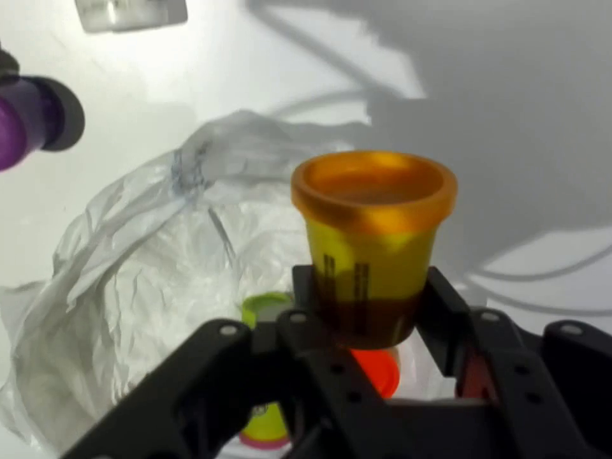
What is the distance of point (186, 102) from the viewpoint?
0.293 meters

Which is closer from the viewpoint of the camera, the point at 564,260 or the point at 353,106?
the point at 353,106

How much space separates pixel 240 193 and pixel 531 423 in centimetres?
24.8

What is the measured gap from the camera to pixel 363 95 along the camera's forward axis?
299 millimetres

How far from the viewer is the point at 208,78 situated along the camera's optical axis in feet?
0.945

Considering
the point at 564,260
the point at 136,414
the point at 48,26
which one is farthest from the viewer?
the point at 564,260

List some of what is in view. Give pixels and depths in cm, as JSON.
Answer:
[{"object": "yellow can", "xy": [375, 249], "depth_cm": 13.4}]

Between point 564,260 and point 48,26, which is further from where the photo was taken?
point 564,260

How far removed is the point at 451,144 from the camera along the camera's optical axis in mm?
316

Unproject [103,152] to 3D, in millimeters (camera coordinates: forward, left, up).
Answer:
(302, 134, 51)

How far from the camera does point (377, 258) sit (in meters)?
0.136

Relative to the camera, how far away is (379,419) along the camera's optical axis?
0.082 metres

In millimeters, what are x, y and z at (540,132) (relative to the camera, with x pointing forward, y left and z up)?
(317, -154, 64)

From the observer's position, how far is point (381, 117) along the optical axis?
306 millimetres

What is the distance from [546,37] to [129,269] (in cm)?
31.1

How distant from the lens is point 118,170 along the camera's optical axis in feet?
1.010

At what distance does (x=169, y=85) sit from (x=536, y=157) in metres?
0.246

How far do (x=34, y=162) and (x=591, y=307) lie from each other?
423mm
